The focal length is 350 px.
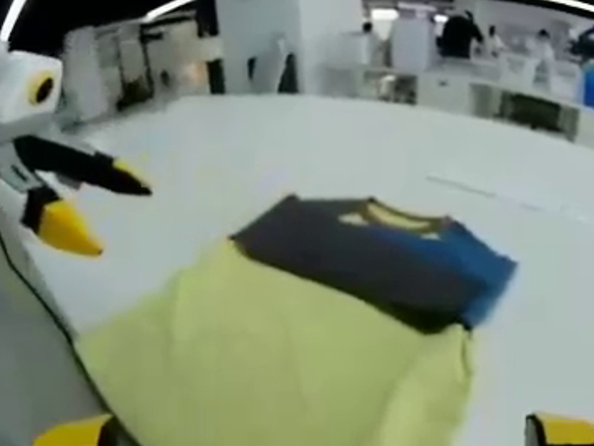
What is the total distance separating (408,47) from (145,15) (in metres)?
5.189

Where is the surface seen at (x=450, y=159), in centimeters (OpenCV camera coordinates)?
(31.8, -14.0, 68.5)

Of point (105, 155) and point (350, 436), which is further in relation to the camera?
point (105, 155)

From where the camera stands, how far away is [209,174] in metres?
0.717

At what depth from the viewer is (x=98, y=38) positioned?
15.849 feet

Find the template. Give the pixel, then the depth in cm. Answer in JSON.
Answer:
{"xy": [294, 402], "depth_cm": 25.3}

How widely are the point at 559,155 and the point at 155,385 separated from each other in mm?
995

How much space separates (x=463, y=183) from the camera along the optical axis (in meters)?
0.582

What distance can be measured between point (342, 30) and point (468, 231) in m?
3.137

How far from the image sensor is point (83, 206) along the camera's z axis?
68.0cm

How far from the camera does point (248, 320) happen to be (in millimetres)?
339

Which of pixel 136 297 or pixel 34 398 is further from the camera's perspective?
pixel 136 297

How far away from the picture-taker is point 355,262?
40.2cm

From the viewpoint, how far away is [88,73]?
4.946 meters

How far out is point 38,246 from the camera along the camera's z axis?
1.801 ft

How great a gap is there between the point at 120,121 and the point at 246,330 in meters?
1.712

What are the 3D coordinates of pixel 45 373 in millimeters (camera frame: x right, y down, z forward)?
(-281, 152, 288)

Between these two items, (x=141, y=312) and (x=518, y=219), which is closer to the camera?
(x=141, y=312)
